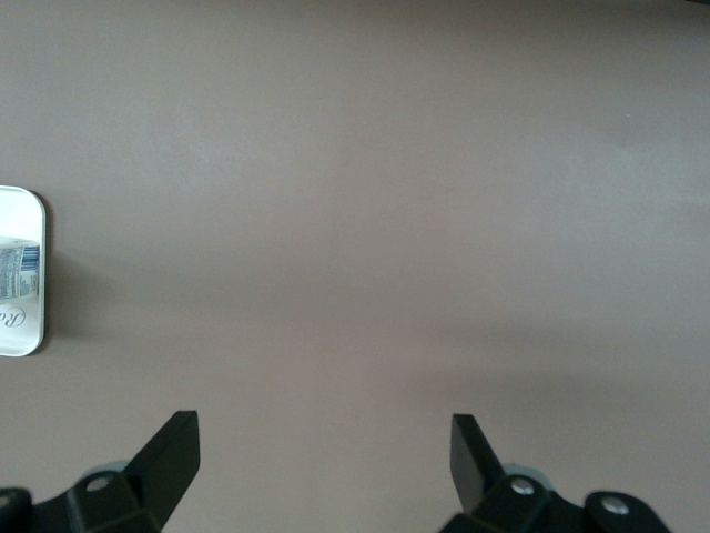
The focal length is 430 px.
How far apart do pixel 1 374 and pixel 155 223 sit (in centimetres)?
29.6

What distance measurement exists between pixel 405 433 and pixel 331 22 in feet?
1.74

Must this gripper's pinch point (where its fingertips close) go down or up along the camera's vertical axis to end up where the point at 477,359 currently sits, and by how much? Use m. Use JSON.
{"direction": "down", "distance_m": 0.059}

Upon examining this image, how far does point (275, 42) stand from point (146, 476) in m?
0.53

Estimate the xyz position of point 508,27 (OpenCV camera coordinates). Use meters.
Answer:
(0.183, -0.293, 0.517)

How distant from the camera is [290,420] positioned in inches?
22.54

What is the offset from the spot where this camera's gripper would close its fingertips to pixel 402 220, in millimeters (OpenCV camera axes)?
(67, -120, 380)

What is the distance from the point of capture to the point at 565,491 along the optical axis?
58.0 cm

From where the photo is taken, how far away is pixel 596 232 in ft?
1.78

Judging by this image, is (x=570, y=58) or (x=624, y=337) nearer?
(x=570, y=58)

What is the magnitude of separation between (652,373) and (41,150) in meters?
0.84

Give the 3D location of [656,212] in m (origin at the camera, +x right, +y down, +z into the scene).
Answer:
(0.378, -0.070, 0.539)

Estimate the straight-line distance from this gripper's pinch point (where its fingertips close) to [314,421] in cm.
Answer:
43.6

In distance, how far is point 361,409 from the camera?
57.0 cm

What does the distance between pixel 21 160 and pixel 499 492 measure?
0.66 meters

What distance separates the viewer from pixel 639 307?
0.55 metres

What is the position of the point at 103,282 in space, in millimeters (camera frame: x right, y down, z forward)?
(-331, 19, 555)

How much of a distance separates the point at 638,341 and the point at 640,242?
129 mm

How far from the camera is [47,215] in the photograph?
0.55 m

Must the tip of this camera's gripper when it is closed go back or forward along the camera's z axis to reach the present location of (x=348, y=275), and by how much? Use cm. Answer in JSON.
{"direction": "forward", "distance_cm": 38.7}

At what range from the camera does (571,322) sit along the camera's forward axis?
1.821ft

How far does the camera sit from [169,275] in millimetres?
554

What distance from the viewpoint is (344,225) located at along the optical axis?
545 millimetres

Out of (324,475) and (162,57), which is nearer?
(162,57)

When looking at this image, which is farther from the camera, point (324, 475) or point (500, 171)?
point (324, 475)
